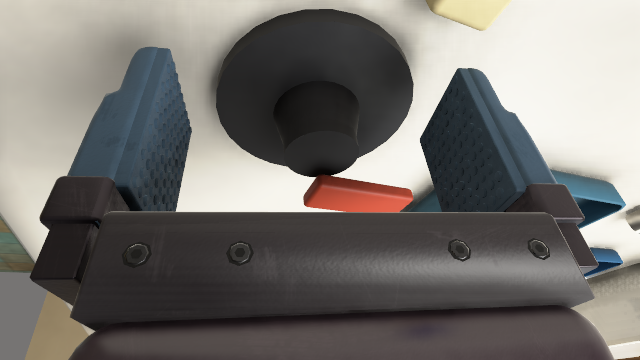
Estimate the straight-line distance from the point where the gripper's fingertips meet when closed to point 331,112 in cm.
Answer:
1.2

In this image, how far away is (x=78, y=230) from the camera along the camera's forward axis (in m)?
0.07

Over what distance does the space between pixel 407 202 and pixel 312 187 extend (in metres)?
0.05

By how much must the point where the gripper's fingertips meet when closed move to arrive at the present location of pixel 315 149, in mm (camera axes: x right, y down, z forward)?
(0, 17, 13)

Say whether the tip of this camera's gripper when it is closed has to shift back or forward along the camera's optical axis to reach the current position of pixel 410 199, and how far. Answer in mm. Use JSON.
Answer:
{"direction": "forward", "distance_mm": 34}

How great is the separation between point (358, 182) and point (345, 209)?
17 millimetres

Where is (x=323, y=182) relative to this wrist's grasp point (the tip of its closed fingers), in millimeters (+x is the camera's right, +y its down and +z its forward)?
(3, 31, 17)

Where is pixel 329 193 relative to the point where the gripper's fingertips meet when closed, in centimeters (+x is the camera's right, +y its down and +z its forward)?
(0.6, 3.5, 2.2)

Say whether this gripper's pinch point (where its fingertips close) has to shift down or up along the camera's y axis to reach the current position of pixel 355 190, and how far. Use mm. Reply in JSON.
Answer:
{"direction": "down", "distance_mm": 34}

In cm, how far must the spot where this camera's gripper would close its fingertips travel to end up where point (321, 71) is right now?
1.8

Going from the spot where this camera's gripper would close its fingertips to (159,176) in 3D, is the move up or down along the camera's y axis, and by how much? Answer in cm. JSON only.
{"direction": "down", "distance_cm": 2.8}

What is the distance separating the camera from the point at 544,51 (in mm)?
152

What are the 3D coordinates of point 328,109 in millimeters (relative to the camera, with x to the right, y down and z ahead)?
(3, -28, 138)

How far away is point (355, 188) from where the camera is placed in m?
0.15

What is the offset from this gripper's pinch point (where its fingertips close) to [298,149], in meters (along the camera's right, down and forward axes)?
(-0.007, 0.017, 0.012)

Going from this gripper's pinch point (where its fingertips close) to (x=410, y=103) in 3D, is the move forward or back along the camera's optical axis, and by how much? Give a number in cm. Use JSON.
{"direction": "forward", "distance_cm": 3.2}

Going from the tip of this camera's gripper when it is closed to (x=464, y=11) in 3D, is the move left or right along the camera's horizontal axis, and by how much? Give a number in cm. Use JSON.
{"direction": "right", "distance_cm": 5.1}

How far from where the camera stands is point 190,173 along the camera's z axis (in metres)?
0.20

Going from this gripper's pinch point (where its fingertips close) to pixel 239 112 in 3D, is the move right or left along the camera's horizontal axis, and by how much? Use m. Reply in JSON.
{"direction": "left", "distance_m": 0.035}

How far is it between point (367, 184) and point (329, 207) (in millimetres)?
21
